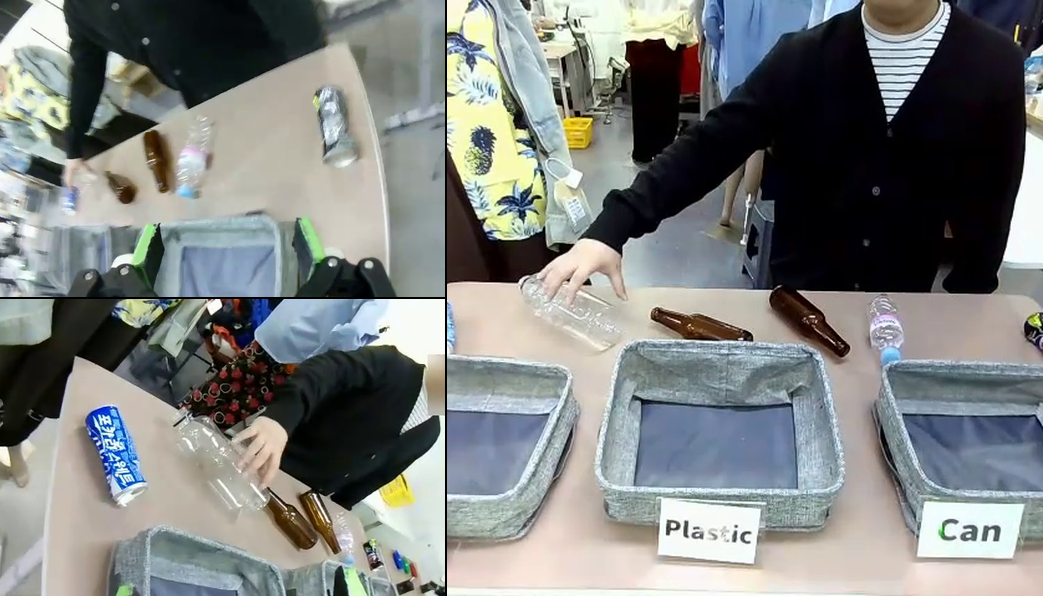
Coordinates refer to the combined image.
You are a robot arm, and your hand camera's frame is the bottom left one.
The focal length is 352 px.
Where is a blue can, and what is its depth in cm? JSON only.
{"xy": [115, 454], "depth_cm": 45.3}
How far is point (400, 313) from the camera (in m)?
2.316
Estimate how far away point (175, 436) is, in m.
0.647
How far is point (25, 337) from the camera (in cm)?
47.9
